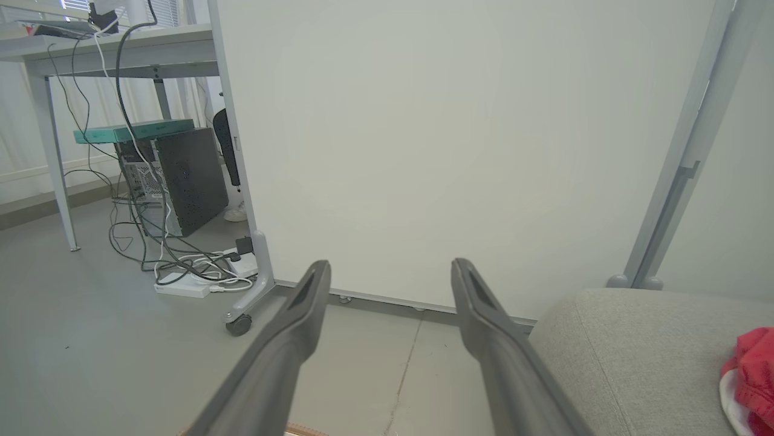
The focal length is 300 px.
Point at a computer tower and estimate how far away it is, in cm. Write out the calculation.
Pixel: (181, 153)
Endpoints: (163, 136), (187, 235)
Size in pixels = √((187 − 163)² + (235 − 136)²) = 102 px
Real size ≈ 46.3 cm
Depth = focal length × real size ÷ size in pixels = 300 × 46.3 ÷ 102 = 136.2 cm
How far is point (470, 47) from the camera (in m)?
0.563
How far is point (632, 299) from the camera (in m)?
0.402
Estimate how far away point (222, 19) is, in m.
0.646
